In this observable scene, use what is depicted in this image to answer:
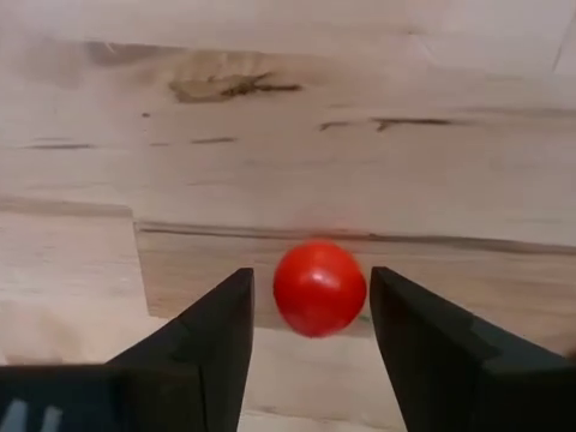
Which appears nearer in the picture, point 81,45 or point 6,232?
point 81,45

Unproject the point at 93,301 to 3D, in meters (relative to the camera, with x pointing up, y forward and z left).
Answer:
(-0.029, 0.131, 0.066)

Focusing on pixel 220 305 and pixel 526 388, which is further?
pixel 220 305

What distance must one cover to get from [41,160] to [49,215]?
0.060ft

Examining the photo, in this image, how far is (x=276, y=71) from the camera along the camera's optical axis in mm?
87

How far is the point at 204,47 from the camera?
8.5cm

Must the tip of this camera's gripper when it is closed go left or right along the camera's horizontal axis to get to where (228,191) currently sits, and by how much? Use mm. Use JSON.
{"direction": "left", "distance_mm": 24}

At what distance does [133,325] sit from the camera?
13.5cm

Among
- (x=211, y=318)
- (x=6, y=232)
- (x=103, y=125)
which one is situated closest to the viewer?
(x=211, y=318)

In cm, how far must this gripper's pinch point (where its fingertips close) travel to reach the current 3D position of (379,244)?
2.0

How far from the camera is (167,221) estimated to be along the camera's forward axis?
0.111 m

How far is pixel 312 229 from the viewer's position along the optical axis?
0.359 feet

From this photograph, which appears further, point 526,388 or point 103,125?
point 103,125

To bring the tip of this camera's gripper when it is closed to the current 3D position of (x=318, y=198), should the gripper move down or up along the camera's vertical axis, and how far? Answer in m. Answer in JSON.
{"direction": "up", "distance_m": 0.023}

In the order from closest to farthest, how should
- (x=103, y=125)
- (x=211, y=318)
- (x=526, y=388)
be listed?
(x=526, y=388)
(x=211, y=318)
(x=103, y=125)

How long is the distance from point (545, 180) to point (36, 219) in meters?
0.140

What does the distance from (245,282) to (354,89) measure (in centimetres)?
5.2

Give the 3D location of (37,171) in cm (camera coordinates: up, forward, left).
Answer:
(1.2, 10.4, 6.8)

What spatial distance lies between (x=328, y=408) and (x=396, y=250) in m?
0.080

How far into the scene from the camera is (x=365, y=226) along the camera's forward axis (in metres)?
0.108

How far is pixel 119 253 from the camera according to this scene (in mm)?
119

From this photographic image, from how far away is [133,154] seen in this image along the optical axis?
0.099 meters

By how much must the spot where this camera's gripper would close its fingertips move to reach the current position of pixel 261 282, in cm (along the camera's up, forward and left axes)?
(-0.2, 1.1, 1.7)

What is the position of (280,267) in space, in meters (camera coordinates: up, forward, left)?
(-0.014, 0.108, 0.002)

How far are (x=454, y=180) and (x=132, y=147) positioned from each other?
0.268 feet

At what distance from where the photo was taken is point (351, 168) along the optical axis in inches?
3.83

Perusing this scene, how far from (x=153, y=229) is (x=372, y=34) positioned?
77mm
